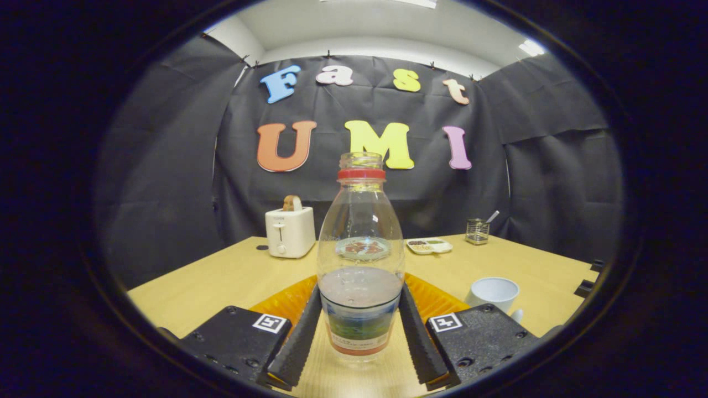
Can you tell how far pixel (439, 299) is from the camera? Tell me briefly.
91 mm from the camera.
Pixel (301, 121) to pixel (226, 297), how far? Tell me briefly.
Just about 925 mm.
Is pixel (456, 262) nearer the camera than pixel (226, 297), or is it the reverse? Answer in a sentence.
Pixel (226, 297) is closer.
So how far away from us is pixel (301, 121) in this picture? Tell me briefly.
Approximately 821 mm.
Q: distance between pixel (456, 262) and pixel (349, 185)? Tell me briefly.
Looks like 476 mm.
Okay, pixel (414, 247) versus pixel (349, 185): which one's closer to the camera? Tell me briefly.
Pixel (349, 185), it seems.
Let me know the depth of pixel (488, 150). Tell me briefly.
Close to 911 mm.
